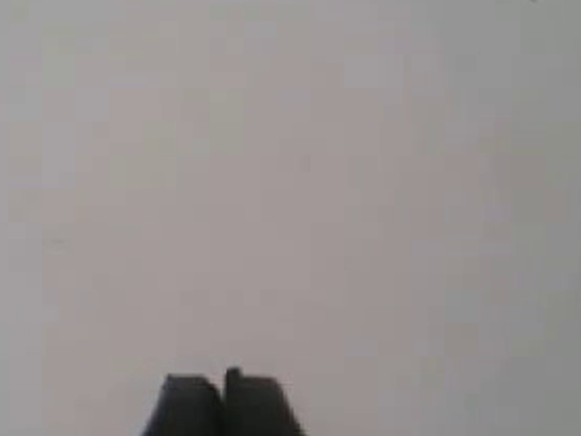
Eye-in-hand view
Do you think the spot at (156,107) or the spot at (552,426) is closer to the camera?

the spot at (552,426)

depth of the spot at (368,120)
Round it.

0.36 metres

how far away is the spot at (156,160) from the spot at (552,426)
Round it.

0.15 metres

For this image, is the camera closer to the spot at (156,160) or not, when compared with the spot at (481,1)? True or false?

true

